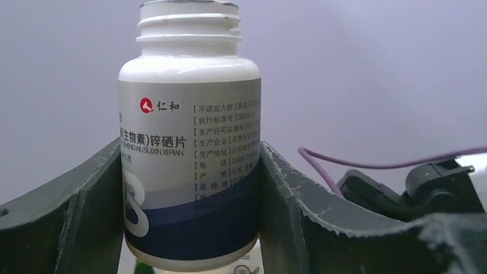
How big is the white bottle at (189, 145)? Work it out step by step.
Real size ≈ 8.5 cm
Edge pixels: (189, 0), (189, 270)
Size in pixels = 270 − 0 = 270 px
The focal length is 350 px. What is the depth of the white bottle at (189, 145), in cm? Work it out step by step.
Depth = focal length × real size ÷ size in pixels = 350 × 8.5 ÷ 270 = 11.0 cm
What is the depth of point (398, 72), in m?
0.725
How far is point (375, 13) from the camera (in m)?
0.740
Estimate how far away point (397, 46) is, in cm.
72.2
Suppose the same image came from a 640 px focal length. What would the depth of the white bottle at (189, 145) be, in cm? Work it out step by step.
Depth = focal length × real size ÷ size in pixels = 640 × 8.5 ÷ 270 = 20.1 cm
